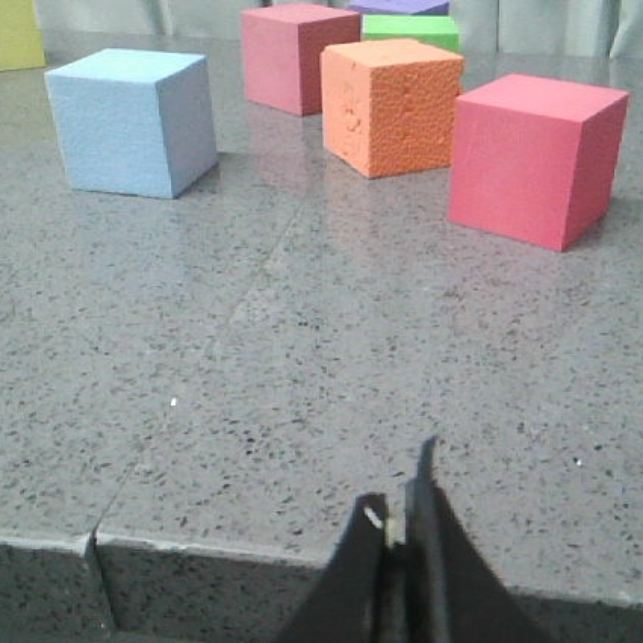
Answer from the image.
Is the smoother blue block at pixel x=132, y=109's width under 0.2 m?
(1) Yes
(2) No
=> 1
